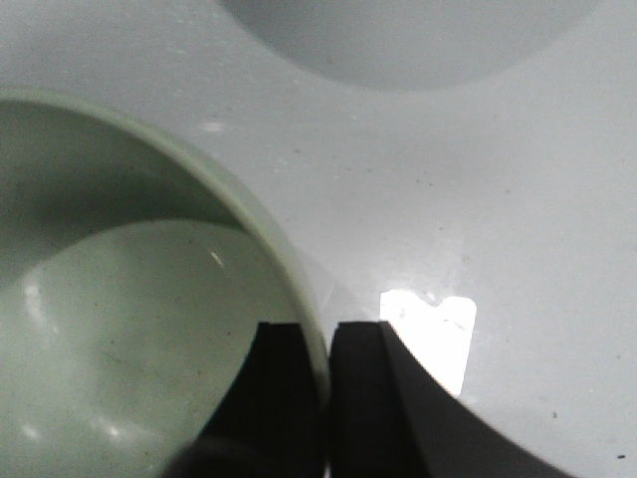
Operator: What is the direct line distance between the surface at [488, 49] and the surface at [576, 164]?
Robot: 2.1 inches
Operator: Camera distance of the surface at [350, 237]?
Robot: 7.3 inches
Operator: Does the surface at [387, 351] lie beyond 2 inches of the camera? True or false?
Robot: true
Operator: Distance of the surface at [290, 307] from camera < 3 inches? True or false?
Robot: false
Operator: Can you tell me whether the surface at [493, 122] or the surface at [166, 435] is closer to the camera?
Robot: the surface at [166, 435]
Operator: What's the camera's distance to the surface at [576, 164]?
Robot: 7.0 inches
